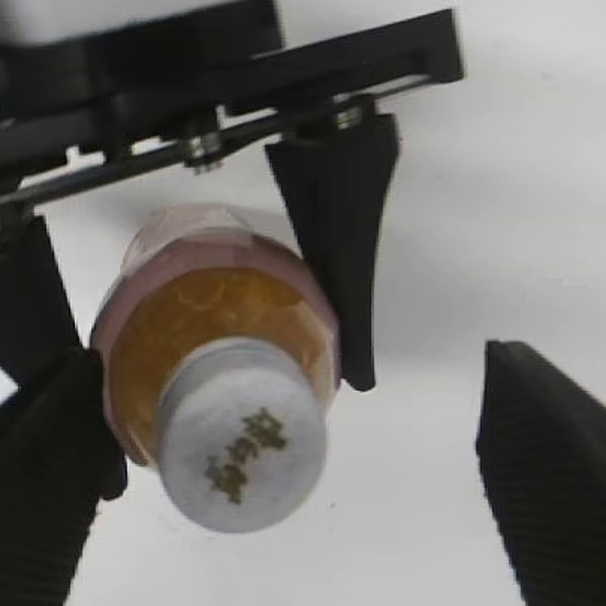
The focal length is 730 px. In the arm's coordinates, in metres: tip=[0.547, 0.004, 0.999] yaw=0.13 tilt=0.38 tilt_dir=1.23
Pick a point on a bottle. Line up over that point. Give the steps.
Bottle: at (217, 328)
Where the gripper would land: (292, 393)
Error right in the picture ~ -0.010 m
Error up in the picture ~ 0.005 m
Picture right, in the arm's axes = (cos(yaw), sin(yaw)) = (cos(0.13), sin(0.13)) = (0.992, 0.130)
Picture up, in the arm's axes = (-sin(yaw), cos(yaw)) = (-0.130, 0.992)
Move = error right * picture right + error up * picture up = -0.010 * (0.992, 0.130) + 0.005 * (-0.130, 0.992) = (-0.011, 0.004) m
Goal = tip + move = (0.547, 0.004) + (-0.011, 0.004) = (0.536, 0.008) m
Length of the move = sqrt((-0.011)**2 + 0.004**2) = 0.012 m
Lined up before moving (within 0.02 m)? 0.012 < 0.02, so yes
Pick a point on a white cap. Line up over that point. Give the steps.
White cap: at (240, 424)
Where the gripper would land: (292, 393)
Error right in the picture ~ -0.010 m
Error up in the picture ~ -0.005 m
Picture right, in the arm's axes = (cos(yaw), sin(yaw)) = (cos(0.13), sin(0.13)) = (0.992, 0.130)
Picture up, in the arm's axes = (-sin(yaw), cos(yaw)) = (-0.130, 0.992)
Move = error right * picture right + error up * picture up = -0.010 * (0.992, 0.130) + (-0.005) * (-0.130, 0.992) = (-0.009, -0.006) m
Goal = tip + move = (0.547, 0.004) + (-0.009, -0.006) = (0.538, -0.002) m
Length of the move = sqrt((-0.009)**2 + (-0.006)**2) = 0.011 m
Lined up before moving (within 0.02 m)? 0.011 < 0.02, so yes
